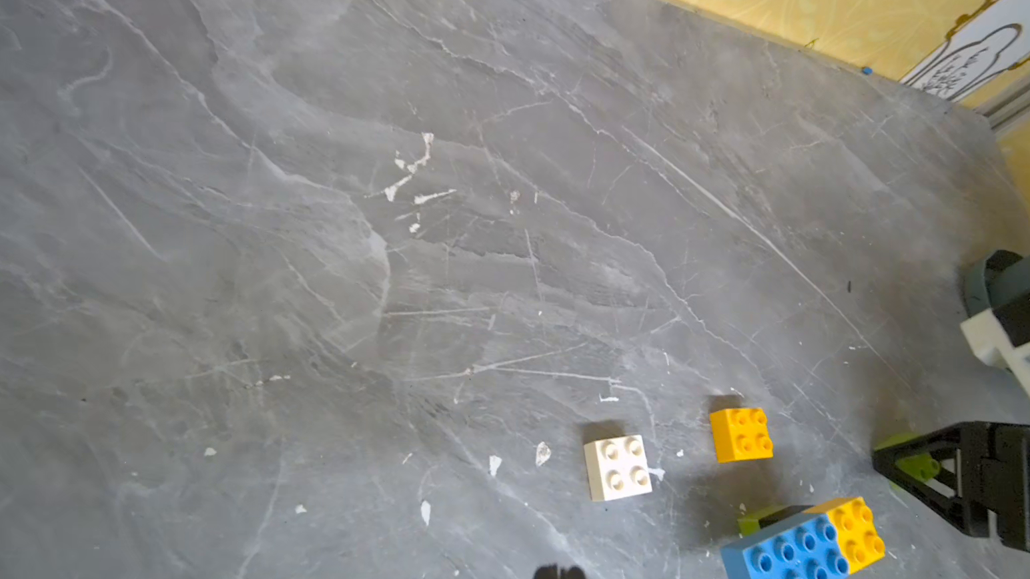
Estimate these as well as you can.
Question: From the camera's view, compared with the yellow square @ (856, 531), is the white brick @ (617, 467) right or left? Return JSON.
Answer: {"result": "left"}

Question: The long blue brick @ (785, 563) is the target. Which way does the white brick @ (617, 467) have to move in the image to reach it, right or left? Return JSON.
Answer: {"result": "right"}

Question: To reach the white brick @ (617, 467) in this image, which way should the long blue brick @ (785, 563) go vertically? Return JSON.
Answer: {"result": "up"}

